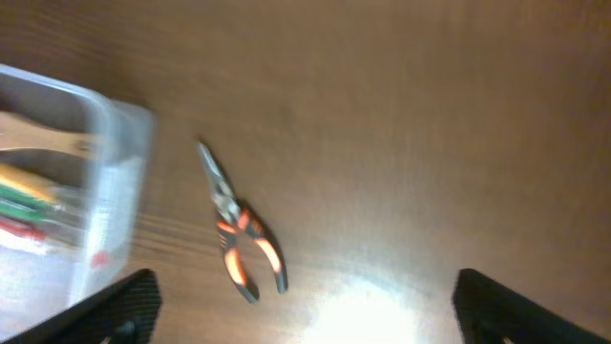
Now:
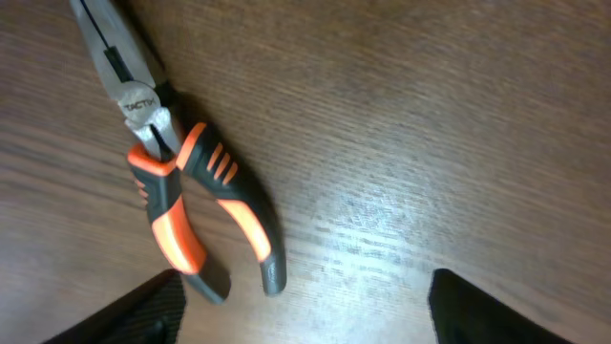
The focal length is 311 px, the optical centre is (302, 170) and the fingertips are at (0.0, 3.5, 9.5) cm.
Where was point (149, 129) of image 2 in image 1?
[227, 212]
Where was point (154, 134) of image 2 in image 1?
[229, 214]
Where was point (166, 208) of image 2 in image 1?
[231, 248]
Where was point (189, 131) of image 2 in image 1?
[243, 212]
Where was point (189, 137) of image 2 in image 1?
[243, 214]
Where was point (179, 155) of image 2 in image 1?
[239, 222]
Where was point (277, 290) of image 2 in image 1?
[284, 289]
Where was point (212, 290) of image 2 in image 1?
[252, 295]
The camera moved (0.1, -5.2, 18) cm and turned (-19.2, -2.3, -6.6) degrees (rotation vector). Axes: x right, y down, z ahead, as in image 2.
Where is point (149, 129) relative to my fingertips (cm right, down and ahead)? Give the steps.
In image 1: (227, 212)
Lens distortion: small
Corrected for the turn = (227, 212) rotated by (19.2, 2.3, 6.6) degrees = (241, 99)
Parallax in x = 241 - 149 = 92 px
Pixels from centre = 241 - 302 = -61 px
Depth = (focal length * move right - pixels from centre * move ahead) / parallax = (311 * 0.1 - (-61) * 18) / 92 = (31.1 - (-1098)) / 92 = 1129.1 / 92 = 12.3 cm
Right of the camera = (x - centre x) * depth / focal length = (149 - 302) * 12.3 / 311 = -6.1 cm
Down from the camera = (y - centre y) * depth / focal length = (129 - 170) * 12.3 / 311 = -1.6 cm
From the fingertips = (right, down, depth) - fingertips = (-6.1, -1.6, 12.3) - (0.0, 3.5, 9.5) = (-6.1, -5.1, 2.8) cm
Between the fingers? no
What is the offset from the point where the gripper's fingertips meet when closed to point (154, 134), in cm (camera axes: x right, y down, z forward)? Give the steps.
In image 1: (229, 214)
Lens distortion: small
Corrected for the turn = (229, 214) rotated by (19.2, 2.3, 6.6) degrees = (243, 101)
Parallax in x = 243 - 154 = 89 px
Pixels from centre = 243 - 302 = -59 px
Depth = (focal length * move right - pixels from centre * move ahead) / parallax = (311 * 0.1 - (-59) * 18) / 89 = (31.1 - (-1062)) / 89 = 1093.1 / 89 = 12.3 cm
Right of the camera = (x - centre x) * depth / focal length = (154 - 302) * 12.3 / 311 = -5.9 cm
Down from the camera = (y - centre y) * depth / focal length = (134 - 170) * 12.3 / 311 = -1.4 cm
From the fingertips = (right, down, depth) - fingertips = (-5.9, -1.4, 12.3) - (0.0, 3.5, 9.5) = (-5.9, -4.9, 2.8) cm
Between the fingers? no
